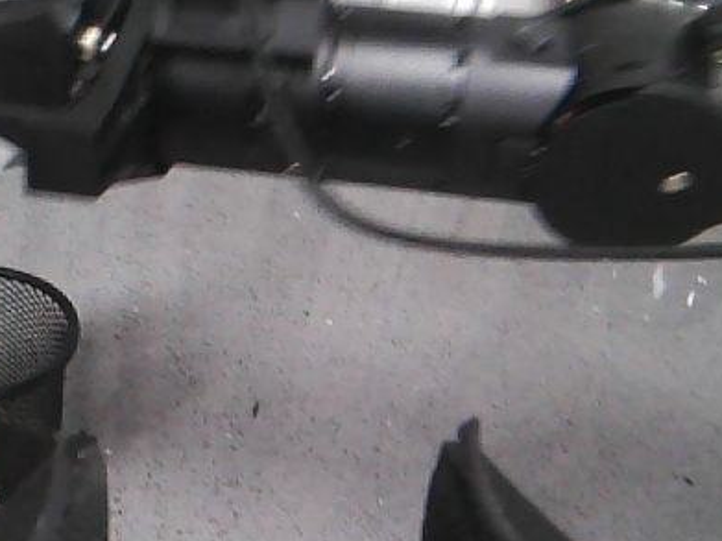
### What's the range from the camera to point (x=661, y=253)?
Point (x=661, y=253) sits about 10.5 in away.

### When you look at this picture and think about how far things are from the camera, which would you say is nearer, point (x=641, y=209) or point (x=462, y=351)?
Looks like point (x=641, y=209).

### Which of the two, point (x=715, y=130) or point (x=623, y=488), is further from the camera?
Point (x=623, y=488) is the more distant one.

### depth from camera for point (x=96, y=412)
Maybe 18.6 in.

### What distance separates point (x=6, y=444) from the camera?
Around 13.9 in.

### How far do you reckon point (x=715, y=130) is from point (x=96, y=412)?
Roughly 13.4 in in a straight line.

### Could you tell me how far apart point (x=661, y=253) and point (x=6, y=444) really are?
About 9.9 in, straight-line.

